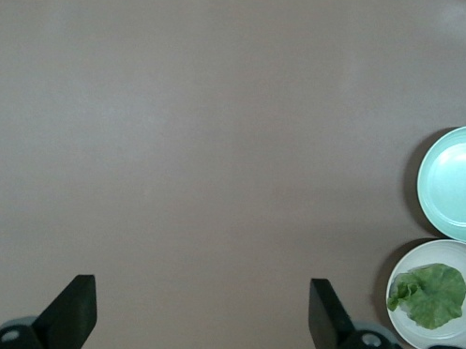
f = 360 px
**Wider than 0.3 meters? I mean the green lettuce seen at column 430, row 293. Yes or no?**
No.

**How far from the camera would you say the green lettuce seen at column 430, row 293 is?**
614 millimeters.

